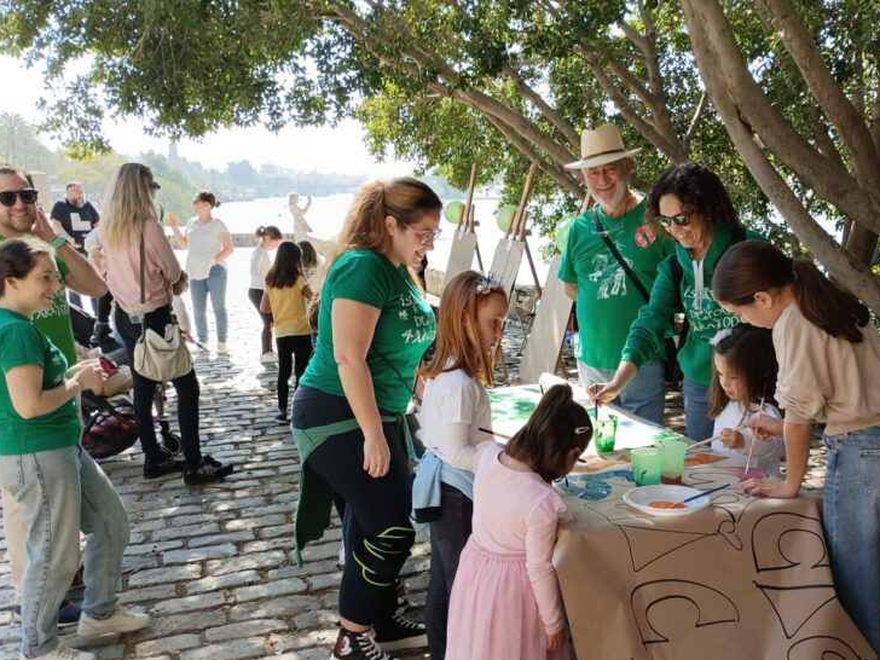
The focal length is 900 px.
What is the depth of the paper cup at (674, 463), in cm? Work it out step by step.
Edge pixels: (672, 437), (672, 483)
Physical size ≈ 15.6 cm
Apparent size = 483 - 437 = 46 px
Depth = focal length · physical size / apparent size = 900 · 15.6 / 46 = 305.2 cm
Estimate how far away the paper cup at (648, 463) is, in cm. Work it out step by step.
Edge pixels: (646, 446), (646, 485)
Physical size ≈ 12.9 cm
Apparent size = 485 - 446 = 39 px
Depth = focal length · physical size / apparent size = 900 · 12.9 / 39 = 297.7 cm
